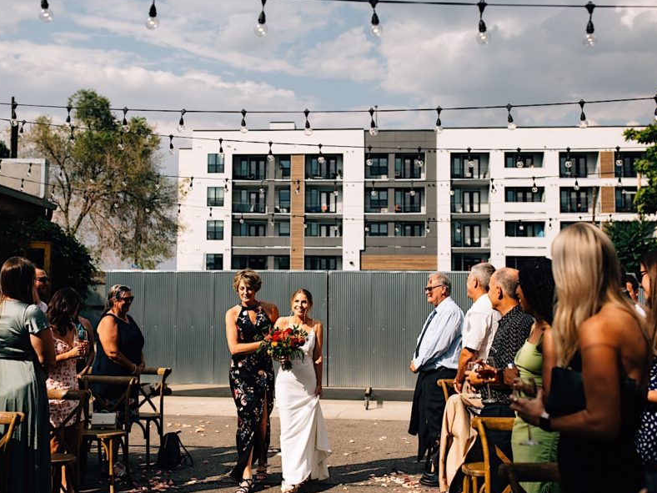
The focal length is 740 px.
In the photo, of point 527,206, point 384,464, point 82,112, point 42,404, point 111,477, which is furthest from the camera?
point 527,206

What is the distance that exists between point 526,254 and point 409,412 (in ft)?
147

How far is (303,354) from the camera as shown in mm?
7876

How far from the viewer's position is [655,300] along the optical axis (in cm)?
413

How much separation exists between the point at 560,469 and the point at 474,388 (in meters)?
2.44

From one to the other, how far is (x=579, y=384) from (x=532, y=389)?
40 centimetres

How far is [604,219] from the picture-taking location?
53.1m

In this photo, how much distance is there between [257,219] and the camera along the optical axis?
58590 millimetres

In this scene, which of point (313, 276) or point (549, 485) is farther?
point (313, 276)

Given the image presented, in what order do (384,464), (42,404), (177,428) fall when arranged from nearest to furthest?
(42,404) < (384,464) < (177,428)

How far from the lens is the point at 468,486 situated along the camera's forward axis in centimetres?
623

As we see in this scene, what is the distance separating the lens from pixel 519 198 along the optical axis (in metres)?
56.4

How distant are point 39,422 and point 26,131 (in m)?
37.3

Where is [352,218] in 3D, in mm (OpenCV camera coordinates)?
(1788, -2082, 56236)

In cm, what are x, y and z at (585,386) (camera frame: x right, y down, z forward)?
(95, 52, 278)

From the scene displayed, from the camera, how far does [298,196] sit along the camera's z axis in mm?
58217

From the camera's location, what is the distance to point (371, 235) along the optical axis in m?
57.7

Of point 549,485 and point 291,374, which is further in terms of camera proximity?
point 291,374

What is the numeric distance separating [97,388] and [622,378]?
6679 mm

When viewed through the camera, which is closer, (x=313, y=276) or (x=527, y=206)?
(x=313, y=276)

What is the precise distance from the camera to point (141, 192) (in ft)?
130

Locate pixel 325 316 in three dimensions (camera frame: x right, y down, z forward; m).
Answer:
(-0.07, 1.74, 18.49)

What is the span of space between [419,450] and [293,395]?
5.90 feet
